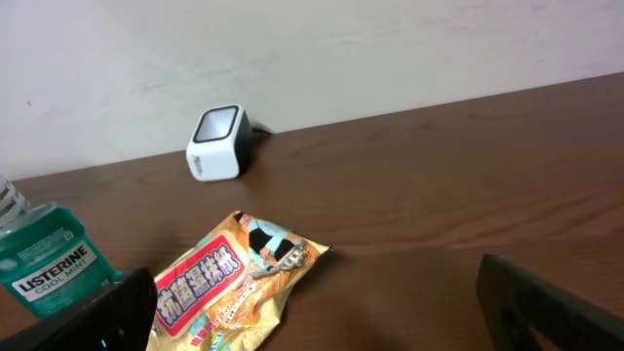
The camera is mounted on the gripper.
Which has less clearance from the photo's top edge, the white barcode scanner or the teal mouthwash bottle at 55,268? Answer: the white barcode scanner
If the wrist turned the camera toward the teal mouthwash bottle at 55,268, would it be turning right or left? Answer: left
With +z pointing forward from the camera, does the white barcode scanner have the lesser z coordinate compared with the yellow wipes packet at 224,287? Answer: no
Which side of the white barcode scanner, left or right as the camera sees it, would you poke so that it slides closer to the teal mouthwash bottle at 55,268? Answer: right
Rebuilding this photo as paper cutout layers, should the white barcode scanner be placed in front of the teal mouthwash bottle at 55,268? Answer: no
If the photo were flipped upside down, which of the yellow wipes packet at 224,287 or the white barcode scanner would end up nearer the bottom edge? Answer: the white barcode scanner
